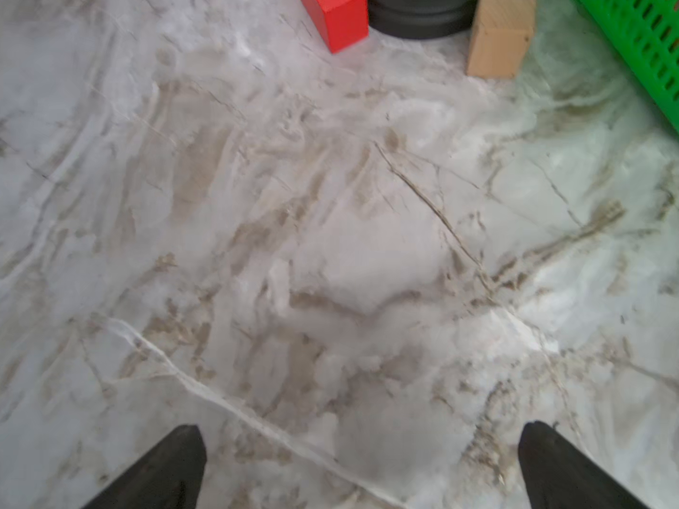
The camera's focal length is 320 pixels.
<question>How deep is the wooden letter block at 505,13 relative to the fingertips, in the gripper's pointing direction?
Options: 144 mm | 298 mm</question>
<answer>144 mm</answer>
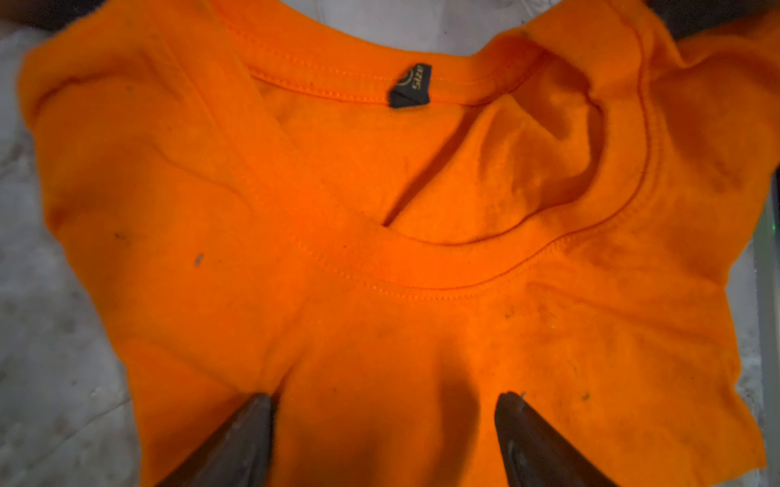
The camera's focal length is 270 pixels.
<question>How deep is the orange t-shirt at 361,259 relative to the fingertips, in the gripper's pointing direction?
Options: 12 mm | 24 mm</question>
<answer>24 mm</answer>
